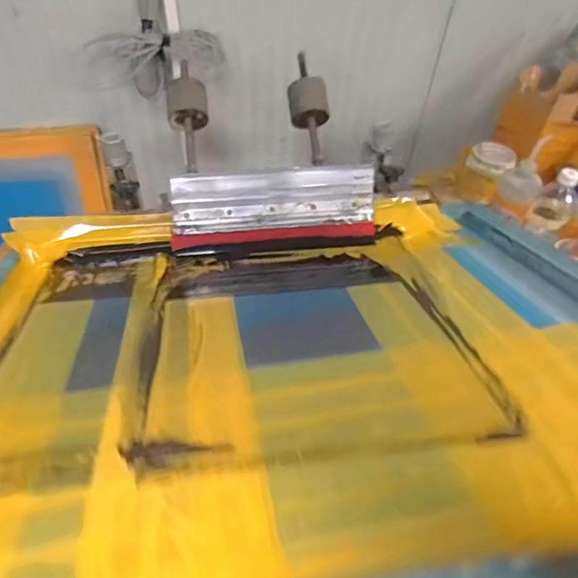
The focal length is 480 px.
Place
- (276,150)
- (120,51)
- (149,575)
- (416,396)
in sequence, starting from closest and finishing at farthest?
1. (149,575)
2. (416,396)
3. (120,51)
4. (276,150)

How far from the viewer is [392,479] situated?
1.270ft

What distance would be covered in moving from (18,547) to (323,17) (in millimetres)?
1125

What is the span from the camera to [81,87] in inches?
42.13

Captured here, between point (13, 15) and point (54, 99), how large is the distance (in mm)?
171

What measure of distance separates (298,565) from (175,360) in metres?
0.28

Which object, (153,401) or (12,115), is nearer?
(153,401)

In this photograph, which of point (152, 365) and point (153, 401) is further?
point (152, 365)

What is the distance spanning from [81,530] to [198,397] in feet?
0.52

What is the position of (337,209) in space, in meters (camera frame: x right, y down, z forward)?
(0.082, -0.134, 0.804)

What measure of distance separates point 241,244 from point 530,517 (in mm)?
573

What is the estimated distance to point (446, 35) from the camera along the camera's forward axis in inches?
45.14

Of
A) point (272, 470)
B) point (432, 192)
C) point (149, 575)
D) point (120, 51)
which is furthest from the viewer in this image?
point (432, 192)

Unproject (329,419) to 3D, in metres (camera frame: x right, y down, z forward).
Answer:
(0.038, 0.121, 0.443)

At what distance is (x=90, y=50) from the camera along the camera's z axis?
101.6 cm

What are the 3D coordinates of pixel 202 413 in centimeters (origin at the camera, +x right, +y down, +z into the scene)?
(-8.3, 11.9, 45.8)

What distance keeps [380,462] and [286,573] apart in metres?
0.12

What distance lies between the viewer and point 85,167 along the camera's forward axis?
3.811ft

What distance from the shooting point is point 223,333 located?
1.898 ft

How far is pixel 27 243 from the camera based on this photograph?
75.6 cm

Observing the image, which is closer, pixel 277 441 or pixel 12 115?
pixel 277 441

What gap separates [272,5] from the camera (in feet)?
3.47

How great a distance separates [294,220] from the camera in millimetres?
804
